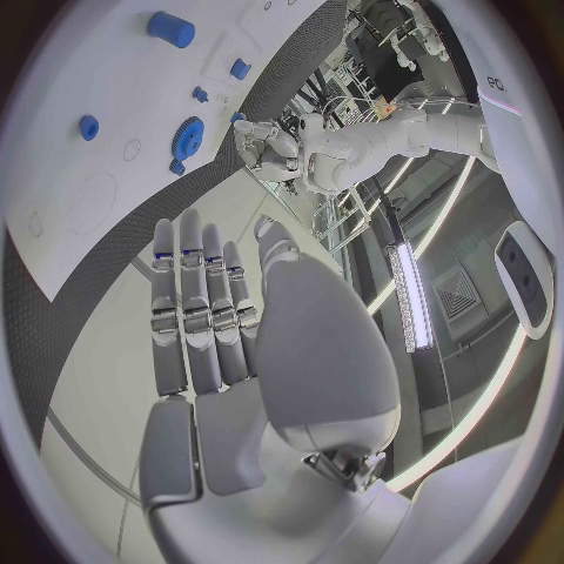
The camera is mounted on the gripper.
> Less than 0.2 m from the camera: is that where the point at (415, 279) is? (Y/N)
N
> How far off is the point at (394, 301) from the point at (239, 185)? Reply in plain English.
approx 2.55 m
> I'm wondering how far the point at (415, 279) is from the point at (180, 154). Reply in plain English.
Approximately 0.82 m.
